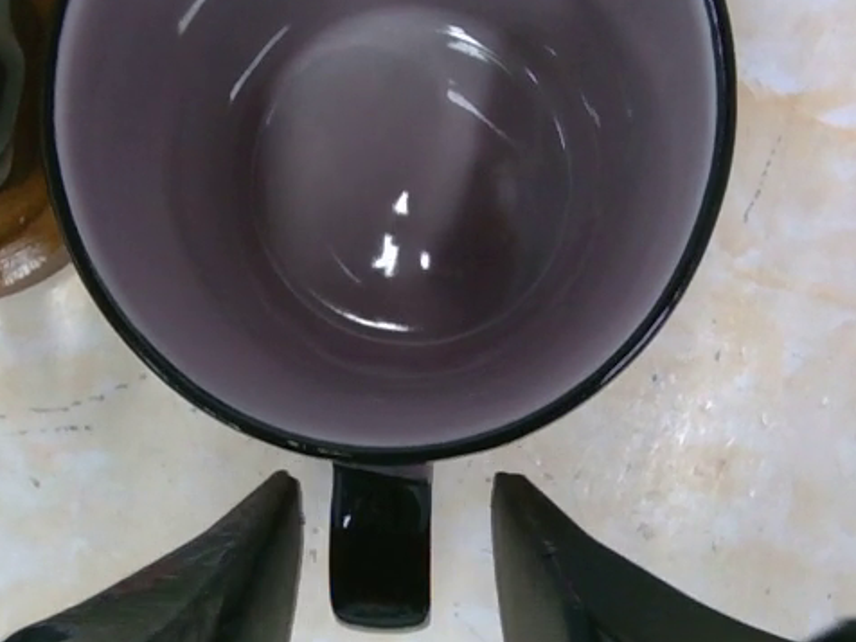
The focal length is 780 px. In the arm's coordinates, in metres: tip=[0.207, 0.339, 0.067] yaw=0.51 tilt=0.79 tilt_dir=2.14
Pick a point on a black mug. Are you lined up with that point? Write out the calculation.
Black mug: at (391, 150)
Where the gripper would land if lowered straight down: (400, 488)
Gap right in the picture: about -0.004 m
Gap up in the picture: about 0.067 m
Picture right, in the arm's axes = (cos(yaw), sin(yaw)) = (cos(0.51), sin(0.51)) = (0.873, 0.488)
Picture up, in the arm's axes = (-sin(yaw), cos(yaw)) = (-0.488, 0.873)
Move = gap right * picture right + gap up * picture up = -0.004 * (0.873, 0.488) + 0.067 * (-0.488, 0.873) = (-0.036, 0.057) m
New position = tip + move = (0.207, 0.339) + (-0.036, 0.057) = (0.171, 0.396) m
Distance to move = sqrt((-0.036)^2 + 0.057^2) = 0.067 m
Lined up (within 0.02 m)? 0.067 >= 0.02, so no
